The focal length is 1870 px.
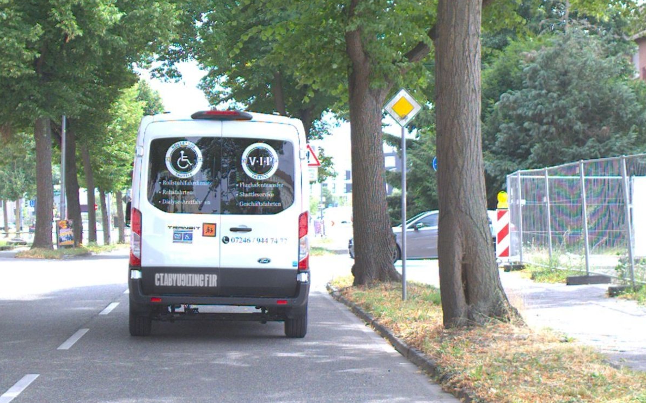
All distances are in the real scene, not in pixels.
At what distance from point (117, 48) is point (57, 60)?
2401mm

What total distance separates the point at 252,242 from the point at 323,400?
17.0ft

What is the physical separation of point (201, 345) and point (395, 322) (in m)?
3.97

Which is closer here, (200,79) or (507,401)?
(507,401)

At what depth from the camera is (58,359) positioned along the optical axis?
18.0 m

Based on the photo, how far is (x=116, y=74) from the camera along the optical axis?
238 ft

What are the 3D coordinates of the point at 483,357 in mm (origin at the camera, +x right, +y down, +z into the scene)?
(1452, 1403, 16970)

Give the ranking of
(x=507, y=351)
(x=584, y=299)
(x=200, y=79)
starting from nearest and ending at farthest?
(x=507, y=351)
(x=584, y=299)
(x=200, y=79)

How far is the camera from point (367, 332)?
2262cm

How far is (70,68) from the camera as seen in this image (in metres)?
60.1

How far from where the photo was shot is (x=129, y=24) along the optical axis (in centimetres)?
5529

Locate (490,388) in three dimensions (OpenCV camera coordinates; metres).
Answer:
(1.29, 1.43, 14.42)

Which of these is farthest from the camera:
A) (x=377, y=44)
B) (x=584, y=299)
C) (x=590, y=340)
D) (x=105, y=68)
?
(x=105, y=68)

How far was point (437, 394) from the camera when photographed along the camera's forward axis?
15.0m

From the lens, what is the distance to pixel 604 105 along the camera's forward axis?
192 feet

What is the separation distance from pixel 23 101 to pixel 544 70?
648 inches

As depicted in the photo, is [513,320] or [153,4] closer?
[513,320]

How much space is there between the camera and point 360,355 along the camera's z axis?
1895 cm

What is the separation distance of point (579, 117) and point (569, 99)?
64 centimetres

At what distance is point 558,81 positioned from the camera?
58.6 metres

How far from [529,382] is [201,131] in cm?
609

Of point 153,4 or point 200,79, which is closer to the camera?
point 153,4

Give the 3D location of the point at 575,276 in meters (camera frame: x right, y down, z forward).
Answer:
(4.35, 1.28, 32.40)
